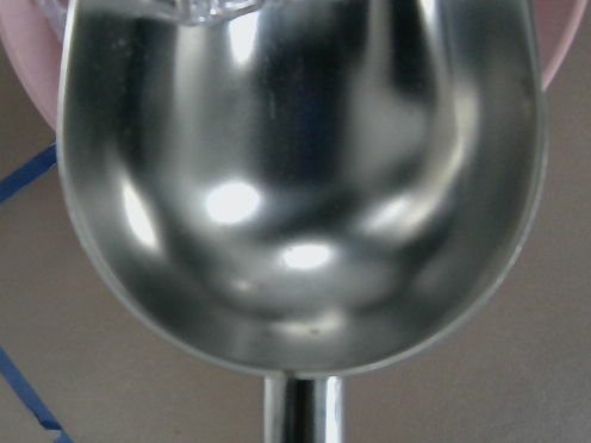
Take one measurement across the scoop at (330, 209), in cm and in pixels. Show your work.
Physical size ≈ 9.8 cm
Edge pixels: (69, 209), (533, 209)
Apparent size = 533 − 69 = 464 px
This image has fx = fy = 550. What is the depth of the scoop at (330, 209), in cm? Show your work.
Distance from the camera = focal length × physical size ÷ apparent size = 550 × 9.8 ÷ 464 = 11.6 cm
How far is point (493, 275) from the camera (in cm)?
11.3
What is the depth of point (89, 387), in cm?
31.0
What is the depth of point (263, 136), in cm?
12.6
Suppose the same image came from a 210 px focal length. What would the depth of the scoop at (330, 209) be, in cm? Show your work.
Distance from the camera = focal length × physical size ÷ apparent size = 210 × 9.8 ÷ 464 = 4.4 cm
